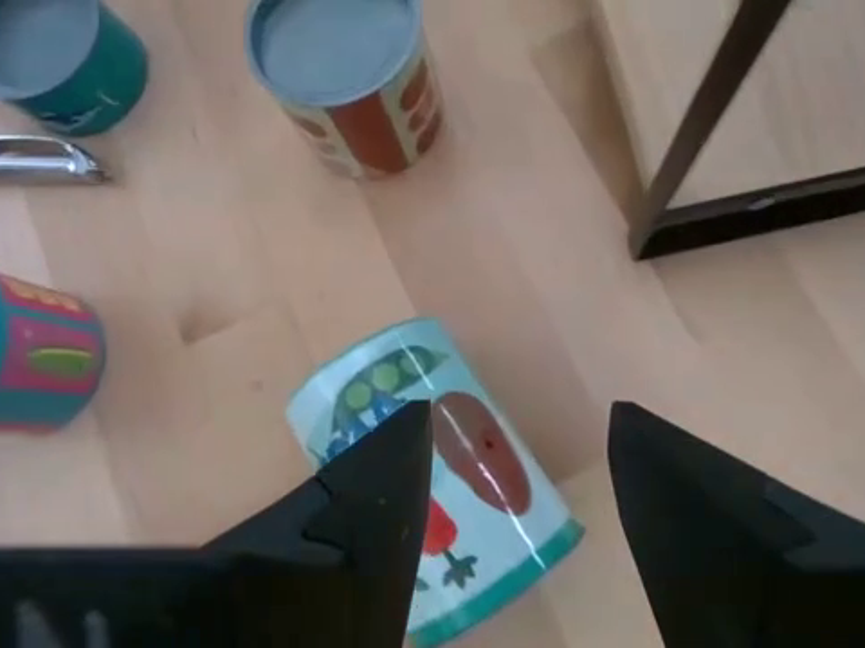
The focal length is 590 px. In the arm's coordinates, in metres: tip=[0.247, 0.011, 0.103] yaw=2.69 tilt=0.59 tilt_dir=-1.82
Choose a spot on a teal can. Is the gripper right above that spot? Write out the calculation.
Teal can: at (51, 54)
Going straight down, the gripper lands at: (542, 439)
Gap right in the image ~ -0.204 m
Gap up in the image ~ 0.159 m
Image right, in the arm's axes = (cos(yaw), sin(yaw)) = (cos(2.69), sin(2.69)) = (-0.900, 0.436)
Image up, in the arm's axes = (-sin(yaw), cos(yaw)) = (-0.436, -0.900)
Move = gap right * image right + gap up * image up = -0.204 * (-0.900, 0.436) + 0.159 * (-0.436, -0.900) = (0.114, -0.232) m
Target = tip + move = (0.247, 0.011) + (0.114, -0.232) = (0.361, -0.221) m
Distance to move = sqrt(0.114**2 + (-0.232)**2) = 0.258 m
Lined up (within 0.02 m)? 0.258 >= 0.02, so no
